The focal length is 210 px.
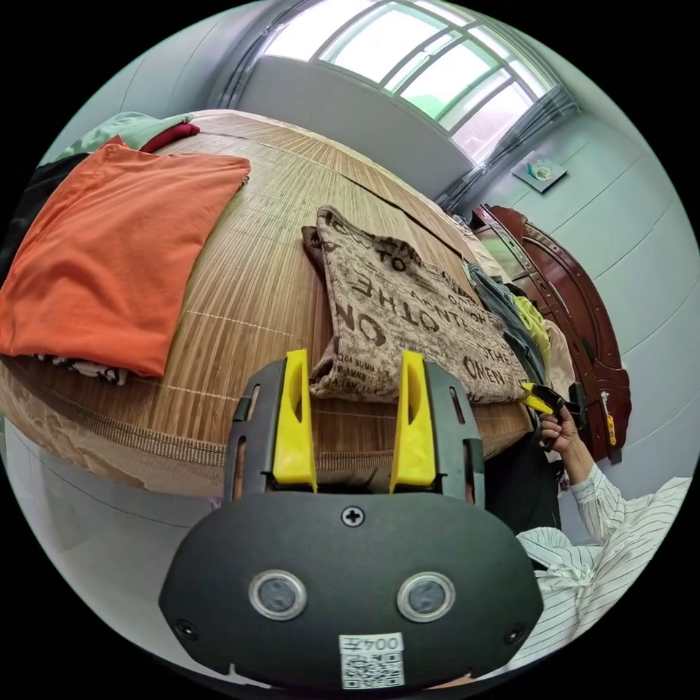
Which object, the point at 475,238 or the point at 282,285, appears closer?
the point at 282,285

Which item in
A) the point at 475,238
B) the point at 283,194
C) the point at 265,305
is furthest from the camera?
the point at 475,238

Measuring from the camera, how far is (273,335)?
0.219 meters

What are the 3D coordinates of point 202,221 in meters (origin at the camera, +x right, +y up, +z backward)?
(-0.196, 0.178, -0.192)

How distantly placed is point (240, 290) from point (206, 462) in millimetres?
189

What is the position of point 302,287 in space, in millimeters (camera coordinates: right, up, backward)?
(-69, 96, -273)

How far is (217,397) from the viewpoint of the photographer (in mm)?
160

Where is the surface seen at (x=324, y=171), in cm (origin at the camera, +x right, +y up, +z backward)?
(-9.8, 68.3, -57.5)

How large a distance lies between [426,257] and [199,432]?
75.9cm

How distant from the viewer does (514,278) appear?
58.89 inches

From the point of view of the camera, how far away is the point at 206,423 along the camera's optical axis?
0.146m

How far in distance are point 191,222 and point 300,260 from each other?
0.558ft

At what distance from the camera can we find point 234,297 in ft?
0.691

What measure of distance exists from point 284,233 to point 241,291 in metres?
0.160

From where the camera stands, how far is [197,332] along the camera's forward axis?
17.2cm

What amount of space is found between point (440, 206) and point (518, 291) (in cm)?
198.0

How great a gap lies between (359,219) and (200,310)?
0.489 m

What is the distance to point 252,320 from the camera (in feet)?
0.697

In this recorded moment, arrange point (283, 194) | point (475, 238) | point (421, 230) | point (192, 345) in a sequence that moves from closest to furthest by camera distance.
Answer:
point (192, 345) → point (283, 194) → point (421, 230) → point (475, 238)

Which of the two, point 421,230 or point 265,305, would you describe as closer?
point 265,305

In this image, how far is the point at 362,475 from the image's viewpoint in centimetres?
22.1

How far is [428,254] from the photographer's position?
0.670 meters

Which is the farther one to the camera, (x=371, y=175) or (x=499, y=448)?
(x=371, y=175)
